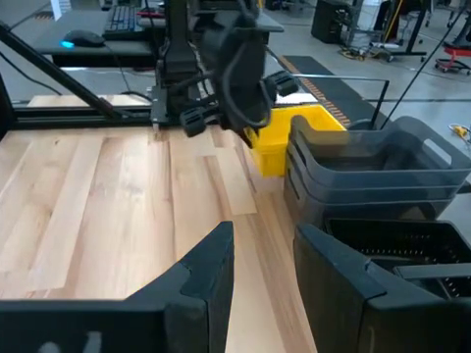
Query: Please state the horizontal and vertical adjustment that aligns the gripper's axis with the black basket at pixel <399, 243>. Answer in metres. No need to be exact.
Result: 0.19m to the right, 0.16m down
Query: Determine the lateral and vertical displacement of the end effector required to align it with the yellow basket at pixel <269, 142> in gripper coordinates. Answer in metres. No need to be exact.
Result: 0.04m to the right, 0.07m down
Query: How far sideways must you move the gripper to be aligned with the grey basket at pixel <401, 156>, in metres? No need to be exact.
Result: 0.24m to the right
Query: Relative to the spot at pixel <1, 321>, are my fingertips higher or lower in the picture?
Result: higher
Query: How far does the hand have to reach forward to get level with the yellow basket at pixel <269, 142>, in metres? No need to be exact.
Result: 0.41m
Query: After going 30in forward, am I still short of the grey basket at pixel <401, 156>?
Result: no
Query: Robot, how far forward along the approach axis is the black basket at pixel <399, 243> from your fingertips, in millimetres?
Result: 240mm
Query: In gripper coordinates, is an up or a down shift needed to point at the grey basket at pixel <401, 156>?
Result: down
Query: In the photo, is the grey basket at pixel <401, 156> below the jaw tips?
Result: no
